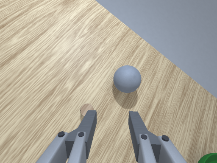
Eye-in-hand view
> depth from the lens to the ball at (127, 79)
22.3 cm from the camera.
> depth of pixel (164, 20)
165.3 cm from the camera.
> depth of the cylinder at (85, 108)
22.4 cm from the camera.
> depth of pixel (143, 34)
144.9 cm from the camera.
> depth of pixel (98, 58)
28.6 cm from the camera.
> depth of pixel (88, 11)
31.5 cm from the camera.
